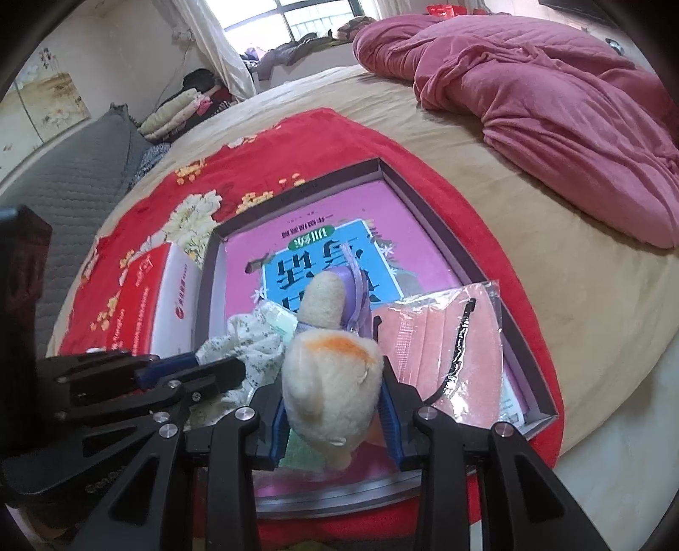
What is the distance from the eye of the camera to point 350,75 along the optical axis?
0.89m

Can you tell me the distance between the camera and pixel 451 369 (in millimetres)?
115

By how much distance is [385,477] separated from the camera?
128 mm

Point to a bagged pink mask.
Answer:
(441, 339)

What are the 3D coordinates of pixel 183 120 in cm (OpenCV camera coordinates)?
(-108.1, -124.7, 128.6)

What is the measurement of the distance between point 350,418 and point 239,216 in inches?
11.26

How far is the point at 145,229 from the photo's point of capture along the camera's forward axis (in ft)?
1.58

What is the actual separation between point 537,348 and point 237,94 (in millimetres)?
2586

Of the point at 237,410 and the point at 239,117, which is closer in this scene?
the point at 237,410

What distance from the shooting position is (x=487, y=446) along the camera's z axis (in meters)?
0.06

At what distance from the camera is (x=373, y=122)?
0.45 m

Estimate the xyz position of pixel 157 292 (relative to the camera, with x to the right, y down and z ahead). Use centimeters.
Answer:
(-15.0, -0.3, 18.0)

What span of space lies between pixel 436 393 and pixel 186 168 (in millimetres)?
740

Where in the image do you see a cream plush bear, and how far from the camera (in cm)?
[326,382], 7.5 cm

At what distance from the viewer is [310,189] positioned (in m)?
0.29

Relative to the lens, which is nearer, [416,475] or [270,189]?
[416,475]

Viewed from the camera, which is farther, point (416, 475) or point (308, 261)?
point (308, 261)

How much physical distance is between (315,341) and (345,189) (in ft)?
0.83

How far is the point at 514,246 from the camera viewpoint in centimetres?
19.6
